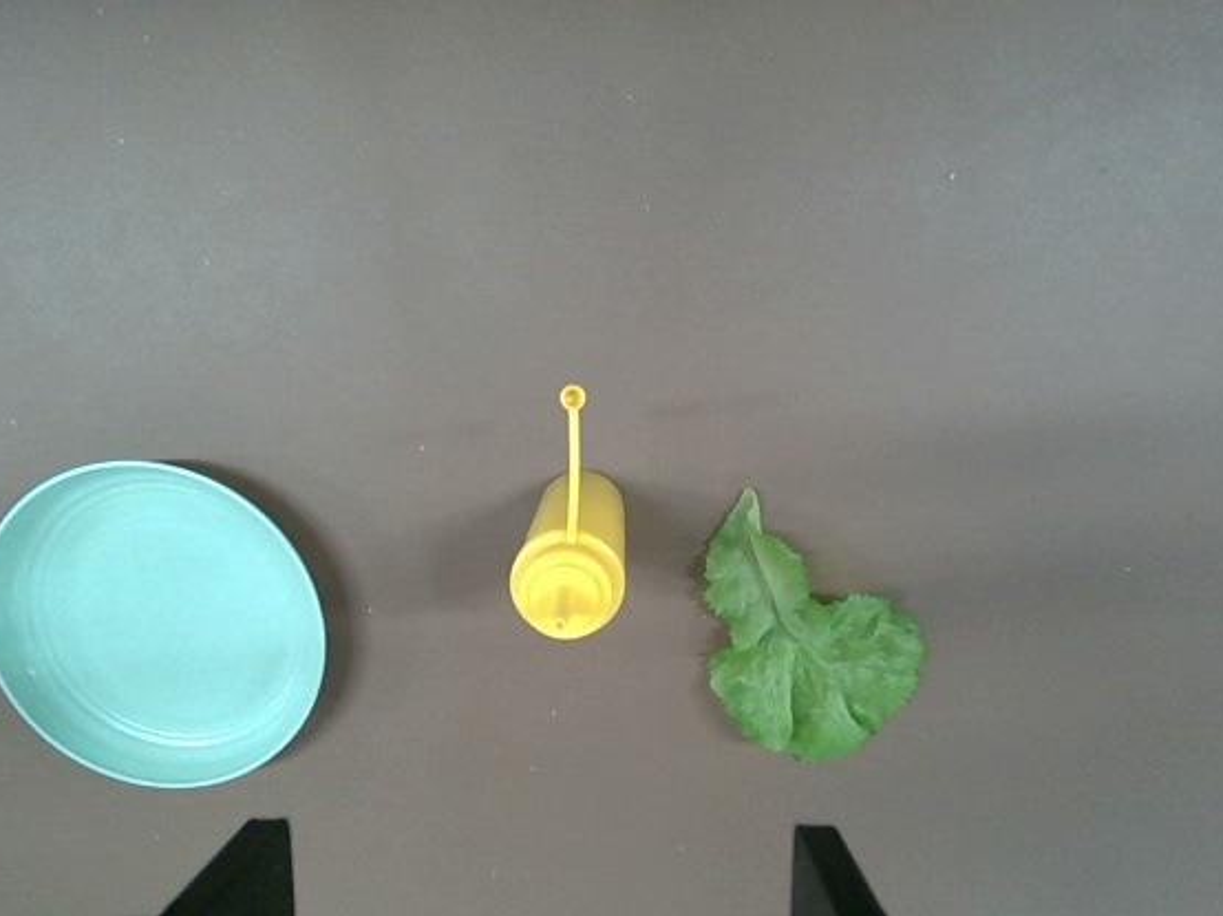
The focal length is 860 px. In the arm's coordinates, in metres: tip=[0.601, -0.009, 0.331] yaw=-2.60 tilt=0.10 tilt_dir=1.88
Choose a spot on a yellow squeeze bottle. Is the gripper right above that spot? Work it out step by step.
Yellow squeeze bottle: pixel (566, 561)
Going straight down, the gripper lands at: (584, 586)
Error right in the image ≈ -0.007 m
Error up in the image ≈ 0.010 m
Image right, in the arm's axes = (cos(yaw), sin(yaw)) = (cos(-2.60), sin(-2.60)) = (-0.857, -0.516)
Image up, in the arm's axes = (-sin(yaw), cos(yaw)) = (0.516, -0.857)
Move = error right × image right + error up × image up = -0.007 × (-0.857, -0.516) + 0.010 × (0.516, -0.857) = (0.011, -0.005) m
New position = tip + move = (0.601, -0.009) + (0.011, -0.005) = (0.612, -0.014) m
Length of the move = √(0.011² + (-0.005)²) = 0.012 m
Lined up (within 0.02 m)? 0.012 < 0.02, so yes
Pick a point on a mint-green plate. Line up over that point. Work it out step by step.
Mint-green plate: pixel (155, 623)
Going straight down, the gripper lands at: (584, 586)
Error right in the image ≈ -0.260 m
Error up in the image ≈ -0.064 m
Image right, in the arm's axes = (cos(yaw), sin(yaw)) = (cos(-2.60), sin(-2.60)) = (-0.857, -0.516)
Image up, in the arm's axes = (-sin(yaw), cos(yaw)) = (0.516, -0.857)
Move = error right × image right + error up × image up = -0.260 × (-0.857, -0.516) + (-0.064) × (0.516, -0.857) = (0.190, 0.189) m
New position = tip + move = (0.601, -0.009) + (0.190, 0.189) = (0.791, 0.180) m
Length of the move = √(0.190² + 0.189²) = 0.268 m
Lined up to begin with (within 0.02 m)? 0.268 ≥ 0.02, so no
